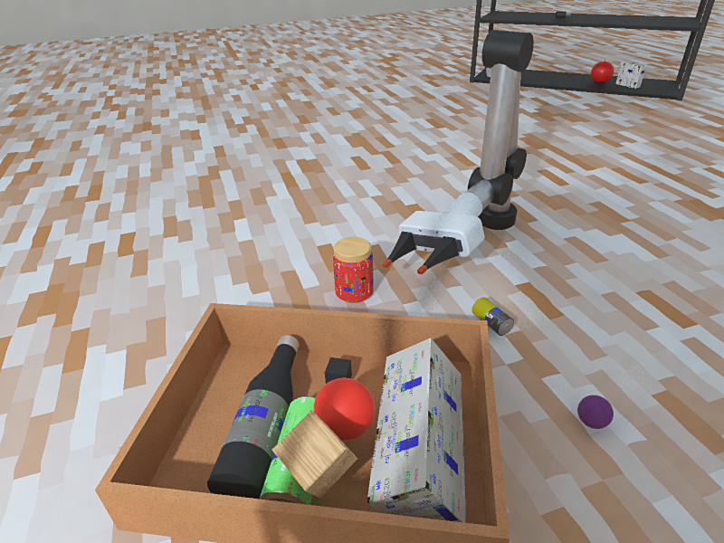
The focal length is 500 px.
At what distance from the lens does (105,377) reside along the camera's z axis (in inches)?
28.50

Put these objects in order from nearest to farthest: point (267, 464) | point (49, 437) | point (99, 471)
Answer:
point (267, 464), point (99, 471), point (49, 437)

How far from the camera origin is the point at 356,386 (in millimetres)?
564

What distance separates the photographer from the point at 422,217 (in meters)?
0.860

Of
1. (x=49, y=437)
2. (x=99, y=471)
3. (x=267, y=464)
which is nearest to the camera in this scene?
(x=267, y=464)

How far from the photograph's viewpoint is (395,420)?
1.806 ft

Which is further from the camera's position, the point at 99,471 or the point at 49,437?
the point at 49,437

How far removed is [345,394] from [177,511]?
20.2 centimetres

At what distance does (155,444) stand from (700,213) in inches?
44.38

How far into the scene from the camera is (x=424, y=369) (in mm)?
584

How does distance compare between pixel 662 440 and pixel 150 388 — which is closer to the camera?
pixel 662 440

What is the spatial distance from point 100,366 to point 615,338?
77.7 centimetres

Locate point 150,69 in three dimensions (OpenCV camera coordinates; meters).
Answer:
(-1.000, -0.957, 2.366)

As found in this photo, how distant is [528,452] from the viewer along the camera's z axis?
0.600m

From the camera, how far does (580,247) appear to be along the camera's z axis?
971mm

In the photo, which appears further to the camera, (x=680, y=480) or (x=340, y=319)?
(x=340, y=319)

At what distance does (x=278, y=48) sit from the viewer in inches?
105.69

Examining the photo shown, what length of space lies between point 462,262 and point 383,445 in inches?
19.04

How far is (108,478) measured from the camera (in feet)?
1.659

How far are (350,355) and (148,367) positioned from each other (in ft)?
0.979

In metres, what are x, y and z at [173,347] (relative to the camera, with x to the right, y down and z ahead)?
(-0.292, 0.117, 0.773)

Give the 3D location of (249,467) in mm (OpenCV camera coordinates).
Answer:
(-120, 208, 530)

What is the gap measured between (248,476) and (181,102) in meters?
1.700
